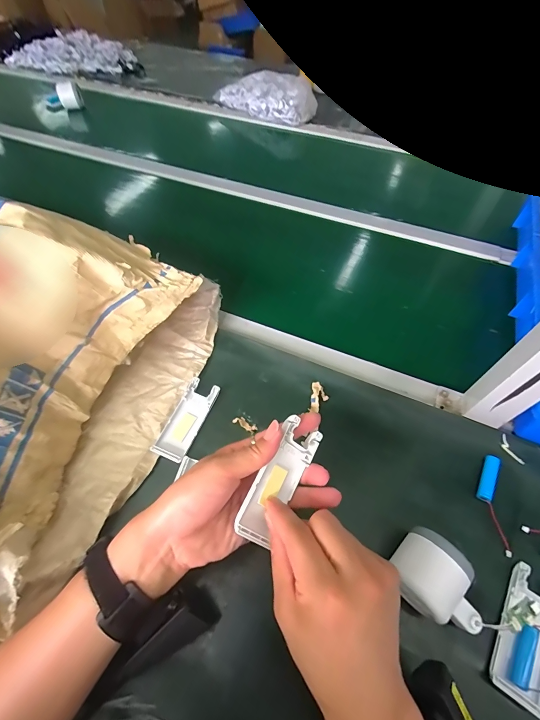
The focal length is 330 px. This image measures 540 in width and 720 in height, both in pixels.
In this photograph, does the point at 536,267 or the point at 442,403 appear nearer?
the point at 442,403

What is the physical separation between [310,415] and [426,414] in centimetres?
20.6

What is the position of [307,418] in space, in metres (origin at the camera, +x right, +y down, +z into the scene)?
(0.034, 0.052, 0.294)

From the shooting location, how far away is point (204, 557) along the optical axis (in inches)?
10.23

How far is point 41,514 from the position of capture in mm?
336

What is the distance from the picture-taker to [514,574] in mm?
319

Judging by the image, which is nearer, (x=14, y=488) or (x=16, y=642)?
(x=16, y=642)

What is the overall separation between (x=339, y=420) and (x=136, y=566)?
10.55 inches

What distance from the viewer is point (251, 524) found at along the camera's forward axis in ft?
0.866

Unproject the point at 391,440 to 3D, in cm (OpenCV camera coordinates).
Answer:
(15.2, 10.1, 41.1)

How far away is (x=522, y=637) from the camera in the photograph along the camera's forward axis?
0.947 ft

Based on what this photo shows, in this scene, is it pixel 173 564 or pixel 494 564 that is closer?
pixel 173 564

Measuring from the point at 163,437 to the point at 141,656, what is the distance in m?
0.196

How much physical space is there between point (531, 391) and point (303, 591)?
290 mm

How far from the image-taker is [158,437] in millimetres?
394

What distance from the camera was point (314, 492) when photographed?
280 millimetres

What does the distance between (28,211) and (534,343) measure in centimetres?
52.4

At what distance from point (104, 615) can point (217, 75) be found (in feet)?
5.317

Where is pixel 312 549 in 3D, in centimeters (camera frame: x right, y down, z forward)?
(2.8, 12.4, 21.6)

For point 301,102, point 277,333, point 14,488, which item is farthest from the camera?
point 301,102

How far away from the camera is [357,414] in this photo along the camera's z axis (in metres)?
0.424

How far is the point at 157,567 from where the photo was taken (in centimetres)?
25.4

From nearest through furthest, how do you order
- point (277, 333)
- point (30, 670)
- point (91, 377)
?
point (30, 670) → point (91, 377) → point (277, 333)
